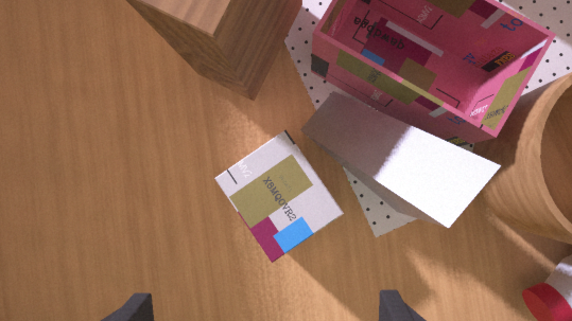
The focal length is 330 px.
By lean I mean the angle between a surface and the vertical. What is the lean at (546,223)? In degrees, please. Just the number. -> 2
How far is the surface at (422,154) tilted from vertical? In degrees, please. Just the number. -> 47
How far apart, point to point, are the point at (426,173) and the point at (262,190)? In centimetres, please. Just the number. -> 9.7
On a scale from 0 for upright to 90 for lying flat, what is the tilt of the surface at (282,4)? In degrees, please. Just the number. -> 0
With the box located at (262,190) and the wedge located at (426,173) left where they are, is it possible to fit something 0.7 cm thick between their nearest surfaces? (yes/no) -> Yes
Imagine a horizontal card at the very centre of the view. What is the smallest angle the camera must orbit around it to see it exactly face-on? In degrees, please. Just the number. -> 5
